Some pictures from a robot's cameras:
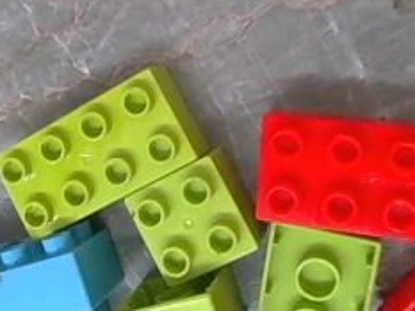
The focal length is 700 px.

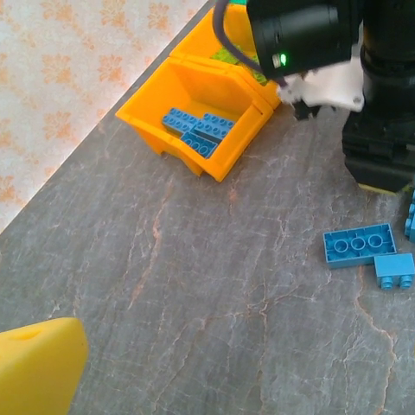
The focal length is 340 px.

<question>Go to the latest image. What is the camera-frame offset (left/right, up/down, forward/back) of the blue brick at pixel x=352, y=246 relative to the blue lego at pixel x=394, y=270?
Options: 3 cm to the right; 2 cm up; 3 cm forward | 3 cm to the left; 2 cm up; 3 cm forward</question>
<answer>3 cm to the left; 2 cm up; 3 cm forward</answer>
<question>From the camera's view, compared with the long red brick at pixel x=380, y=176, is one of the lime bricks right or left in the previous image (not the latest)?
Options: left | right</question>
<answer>left</answer>
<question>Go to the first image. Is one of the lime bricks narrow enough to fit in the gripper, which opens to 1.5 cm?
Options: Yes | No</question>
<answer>No</answer>
